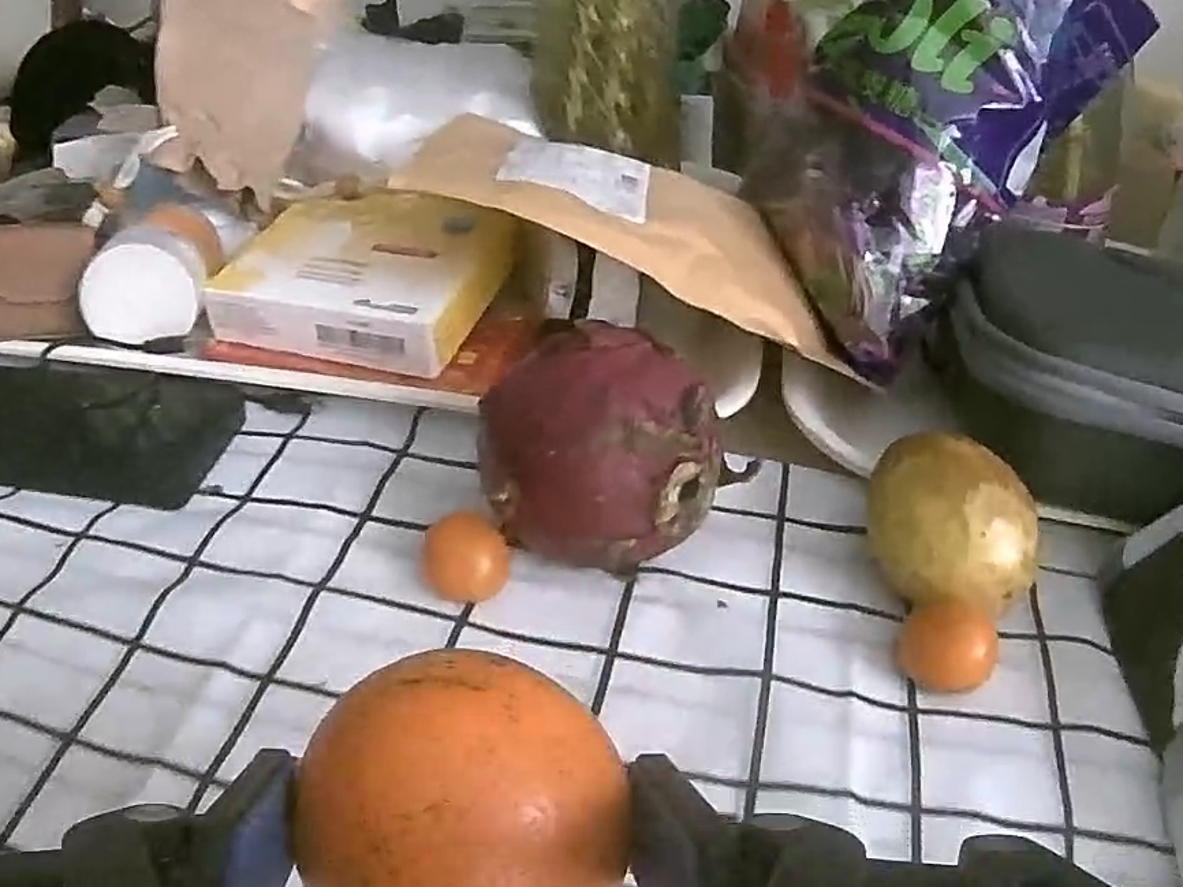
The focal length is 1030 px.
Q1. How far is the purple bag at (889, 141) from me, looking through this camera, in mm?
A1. 354 millimeters, roughly.

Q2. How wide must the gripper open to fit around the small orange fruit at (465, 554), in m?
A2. Roughly 0.027 meters.

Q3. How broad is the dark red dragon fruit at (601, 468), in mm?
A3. Just about 75 millimeters.

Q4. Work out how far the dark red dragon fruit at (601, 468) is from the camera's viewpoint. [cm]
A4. 29.1 centimeters, roughly.

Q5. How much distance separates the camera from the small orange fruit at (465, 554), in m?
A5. That's 0.313 meters.

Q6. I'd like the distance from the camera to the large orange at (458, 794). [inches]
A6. Somewhere near 4.6 inches.

